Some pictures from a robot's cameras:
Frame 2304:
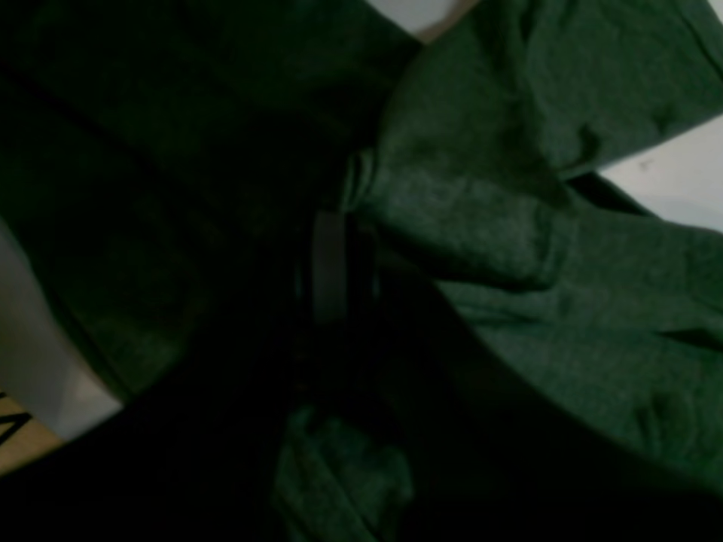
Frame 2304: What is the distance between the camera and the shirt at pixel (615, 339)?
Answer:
I'd say 0.173 metres.
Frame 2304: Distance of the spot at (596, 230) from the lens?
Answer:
Close to 0.172 metres.
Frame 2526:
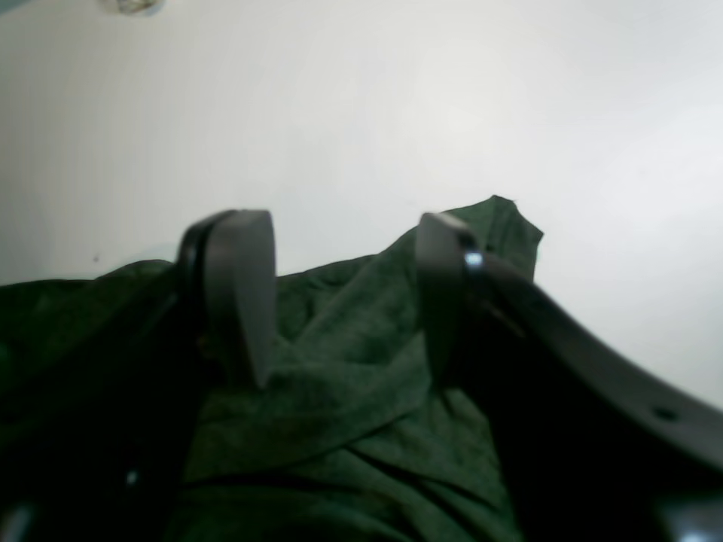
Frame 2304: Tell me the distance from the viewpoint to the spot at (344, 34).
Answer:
Roughly 0.200 metres.
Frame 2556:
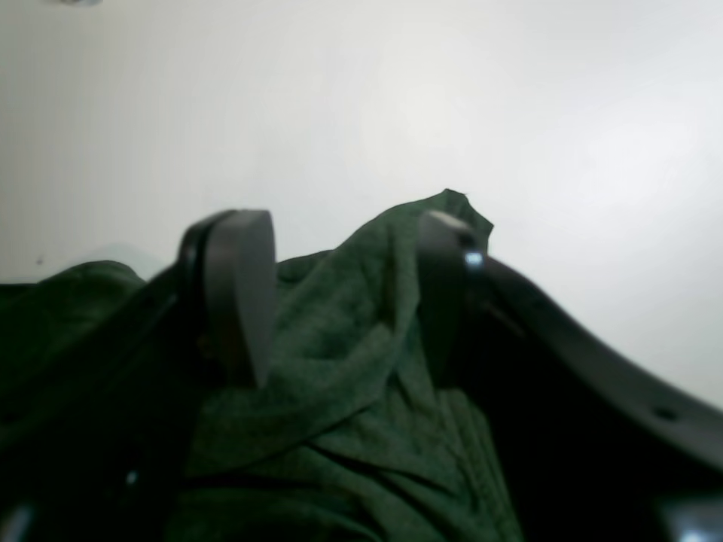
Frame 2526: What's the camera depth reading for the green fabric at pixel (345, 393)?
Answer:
0.198 metres from the camera.
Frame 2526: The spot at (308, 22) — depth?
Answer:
0.302 metres.
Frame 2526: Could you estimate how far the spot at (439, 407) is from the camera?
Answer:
Roughly 0.199 metres from the viewpoint.
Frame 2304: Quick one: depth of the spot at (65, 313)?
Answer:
Close to 0.177 metres.
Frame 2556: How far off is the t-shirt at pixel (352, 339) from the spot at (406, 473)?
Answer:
roughly 0.066 metres
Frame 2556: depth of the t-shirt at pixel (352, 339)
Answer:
It's about 0.210 metres away.
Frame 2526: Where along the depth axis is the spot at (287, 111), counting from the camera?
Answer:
Roughly 0.282 metres from the viewpoint.
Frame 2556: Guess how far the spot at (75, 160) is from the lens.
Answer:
Approximately 0.283 metres.
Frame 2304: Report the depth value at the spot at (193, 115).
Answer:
It's about 0.188 metres away.
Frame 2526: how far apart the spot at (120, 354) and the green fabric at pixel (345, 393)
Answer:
About 0.144 metres apart.
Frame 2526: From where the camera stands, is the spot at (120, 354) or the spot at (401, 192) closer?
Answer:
Going with the spot at (120, 354).
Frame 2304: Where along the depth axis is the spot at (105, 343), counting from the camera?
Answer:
The depth is 0.171 metres.
